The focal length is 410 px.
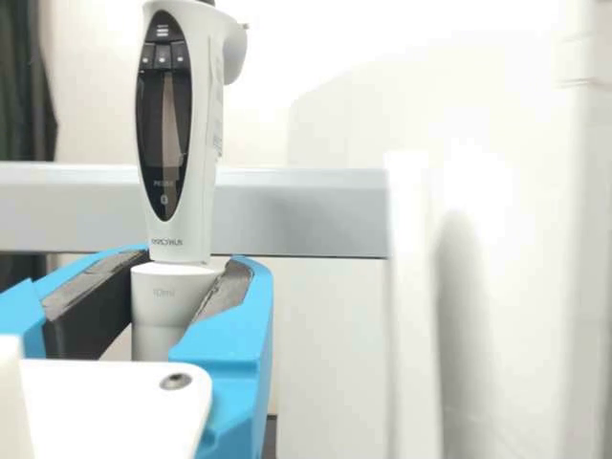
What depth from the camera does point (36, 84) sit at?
0.936 metres

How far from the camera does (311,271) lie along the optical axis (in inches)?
17.25

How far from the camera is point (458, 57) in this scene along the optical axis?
25.1 centimetres

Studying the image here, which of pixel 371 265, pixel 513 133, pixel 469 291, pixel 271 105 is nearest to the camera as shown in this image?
pixel 513 133

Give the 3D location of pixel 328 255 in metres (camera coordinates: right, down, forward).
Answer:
(0.010, 0.015, 0.227)

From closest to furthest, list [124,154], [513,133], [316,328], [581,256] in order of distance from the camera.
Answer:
[581,256], [513,133], [316,328], [124,154]

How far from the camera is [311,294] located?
1.430ft

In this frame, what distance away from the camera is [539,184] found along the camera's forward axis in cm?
20.6

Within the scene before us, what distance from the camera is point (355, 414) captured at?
343mm

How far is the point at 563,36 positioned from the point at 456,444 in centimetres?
22.9

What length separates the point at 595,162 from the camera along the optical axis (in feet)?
0.638

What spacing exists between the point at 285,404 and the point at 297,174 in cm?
35.5

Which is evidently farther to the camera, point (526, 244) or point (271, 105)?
point (271, 105)

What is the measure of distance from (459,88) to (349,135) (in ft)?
0.419

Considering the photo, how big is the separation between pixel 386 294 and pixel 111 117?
0.947 metres

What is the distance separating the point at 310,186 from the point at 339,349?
19.5cm

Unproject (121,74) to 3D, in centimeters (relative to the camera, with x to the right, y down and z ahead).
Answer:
(-43.3, -35.9, 97.2)

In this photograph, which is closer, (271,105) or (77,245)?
(77,245)

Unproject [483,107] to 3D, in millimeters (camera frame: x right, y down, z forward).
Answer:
(97, -68, 235)

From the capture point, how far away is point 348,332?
35.7 centimetres

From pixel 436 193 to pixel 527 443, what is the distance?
0.146 meters

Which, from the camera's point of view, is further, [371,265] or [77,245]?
[371,265]

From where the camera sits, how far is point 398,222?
0.223 metres
